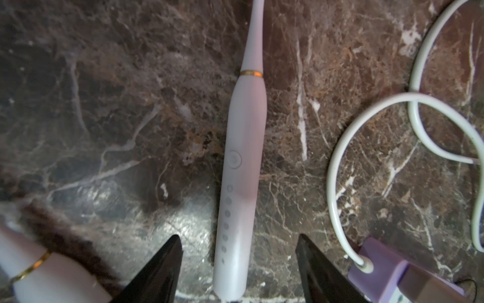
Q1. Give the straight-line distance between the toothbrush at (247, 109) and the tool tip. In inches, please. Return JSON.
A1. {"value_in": 2.8}

